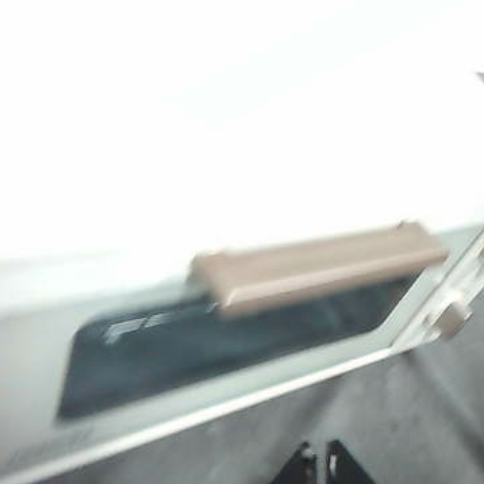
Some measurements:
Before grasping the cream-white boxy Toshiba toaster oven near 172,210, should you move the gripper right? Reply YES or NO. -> NO
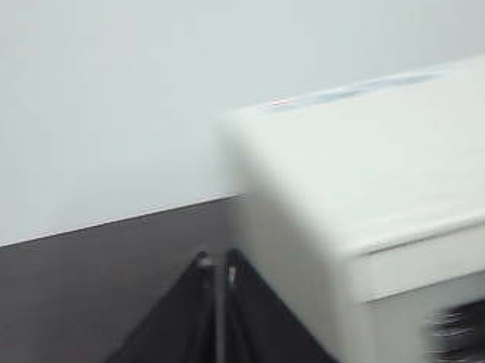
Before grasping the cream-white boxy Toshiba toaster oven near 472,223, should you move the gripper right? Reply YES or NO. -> YES
